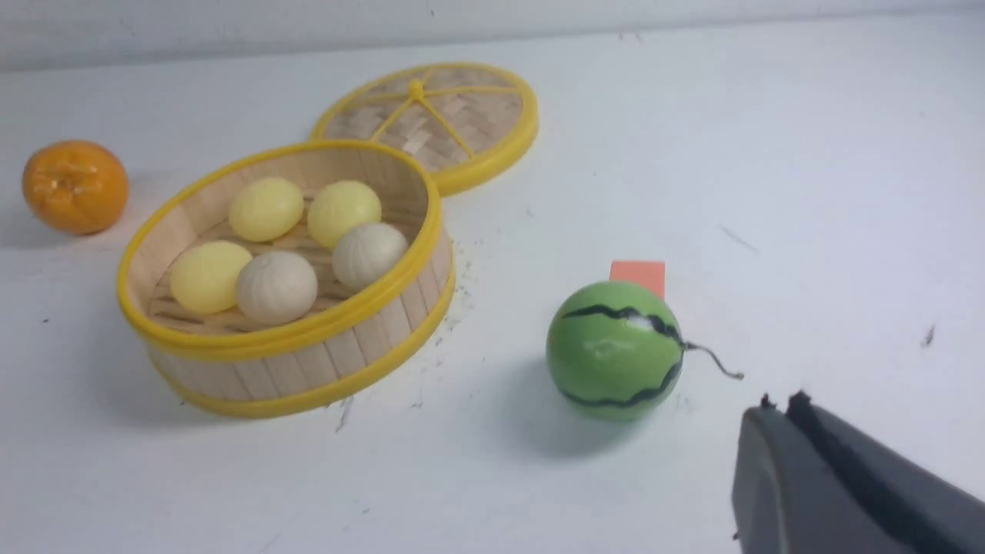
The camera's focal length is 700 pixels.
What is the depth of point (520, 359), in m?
0.455
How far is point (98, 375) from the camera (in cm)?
50.3
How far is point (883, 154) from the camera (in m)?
0.557
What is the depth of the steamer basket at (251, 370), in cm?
43.2
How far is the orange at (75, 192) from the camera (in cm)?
60.3
